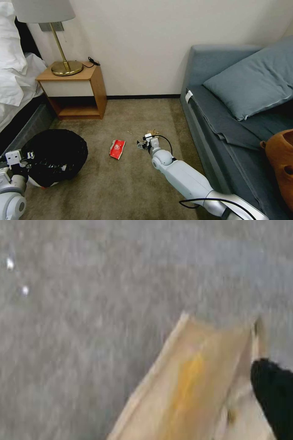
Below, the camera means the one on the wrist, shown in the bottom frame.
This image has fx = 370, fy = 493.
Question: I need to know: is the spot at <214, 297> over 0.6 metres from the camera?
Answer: no

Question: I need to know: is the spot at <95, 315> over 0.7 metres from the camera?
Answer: no

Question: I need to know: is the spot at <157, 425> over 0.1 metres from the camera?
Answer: yes

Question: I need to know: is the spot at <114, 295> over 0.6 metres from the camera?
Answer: no

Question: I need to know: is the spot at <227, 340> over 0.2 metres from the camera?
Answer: yes

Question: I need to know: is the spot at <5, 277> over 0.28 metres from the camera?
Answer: yes

